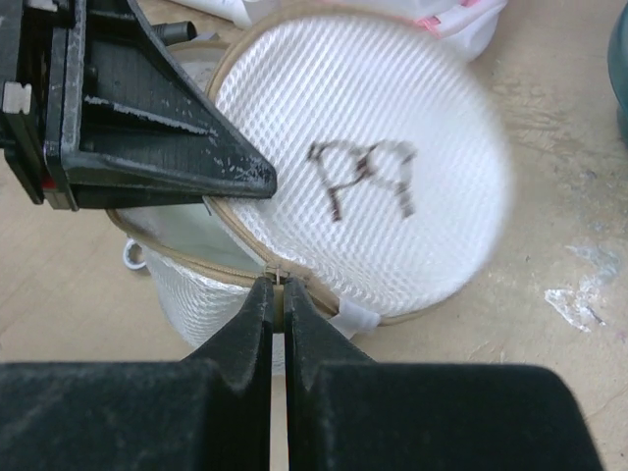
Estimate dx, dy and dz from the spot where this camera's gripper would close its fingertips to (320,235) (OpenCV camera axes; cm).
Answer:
(1.5, -1.7, 3.9)

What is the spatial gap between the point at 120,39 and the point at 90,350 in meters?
0.264

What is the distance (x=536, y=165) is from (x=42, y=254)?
426 millimetres

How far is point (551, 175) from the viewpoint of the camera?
323mm

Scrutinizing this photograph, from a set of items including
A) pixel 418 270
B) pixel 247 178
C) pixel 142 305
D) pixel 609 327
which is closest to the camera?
pixel 247 178

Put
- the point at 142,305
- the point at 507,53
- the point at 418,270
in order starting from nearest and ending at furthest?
the point at 418,270, the point at 142,305, the point at 507,53

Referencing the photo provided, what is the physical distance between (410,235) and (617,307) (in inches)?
6.83

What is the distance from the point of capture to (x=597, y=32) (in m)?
0.362

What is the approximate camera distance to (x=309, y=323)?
0.328 ft

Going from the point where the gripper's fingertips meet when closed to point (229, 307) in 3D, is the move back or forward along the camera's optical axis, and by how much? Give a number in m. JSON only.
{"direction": "forward", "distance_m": 0.040}

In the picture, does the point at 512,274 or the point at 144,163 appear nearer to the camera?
the point at 144,163

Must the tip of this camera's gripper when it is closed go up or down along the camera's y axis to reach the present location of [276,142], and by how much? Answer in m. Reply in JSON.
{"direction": "up", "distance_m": 0.060}

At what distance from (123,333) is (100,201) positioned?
0.201 metres

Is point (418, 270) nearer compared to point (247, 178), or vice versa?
point (247, 178)

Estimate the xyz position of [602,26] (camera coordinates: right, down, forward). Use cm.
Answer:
(23.4, -16.9, 36.3)

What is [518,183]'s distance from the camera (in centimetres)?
32.4

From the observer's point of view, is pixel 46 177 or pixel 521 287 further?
pixel 521 287

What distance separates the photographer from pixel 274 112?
195 mm

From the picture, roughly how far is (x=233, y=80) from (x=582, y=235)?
25.6cm

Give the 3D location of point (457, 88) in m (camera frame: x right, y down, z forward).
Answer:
(0.073, -0.075, 0.225)

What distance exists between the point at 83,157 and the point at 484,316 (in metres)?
0.259

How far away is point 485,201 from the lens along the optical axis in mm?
217

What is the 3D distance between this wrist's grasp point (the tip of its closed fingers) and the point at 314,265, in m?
0.030

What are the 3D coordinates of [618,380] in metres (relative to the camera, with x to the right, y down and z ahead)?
(0.183, 0.087, 0.266)

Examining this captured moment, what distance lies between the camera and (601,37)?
0.360 metres

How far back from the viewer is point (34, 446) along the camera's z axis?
0.094 feet

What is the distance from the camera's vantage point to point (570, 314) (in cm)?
28.4
